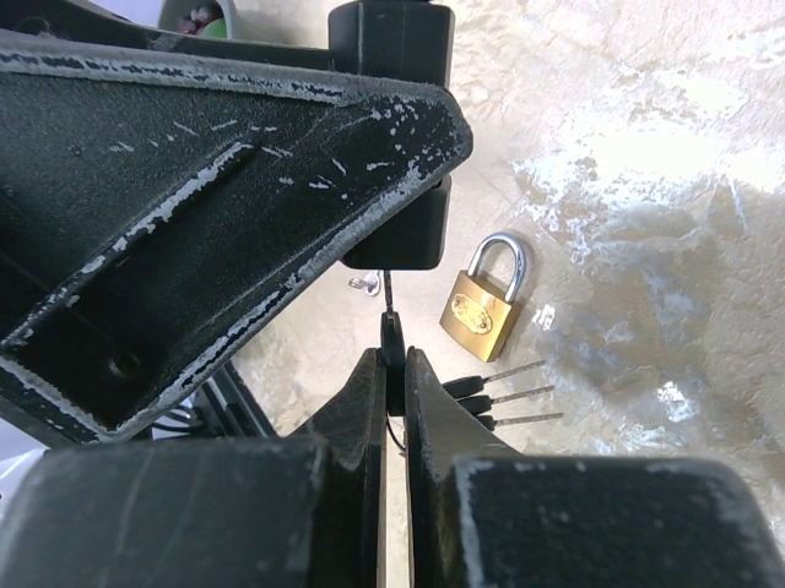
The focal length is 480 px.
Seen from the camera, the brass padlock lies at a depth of 8.9 in.
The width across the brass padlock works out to 1.4 in.
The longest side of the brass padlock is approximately 2.2 in.
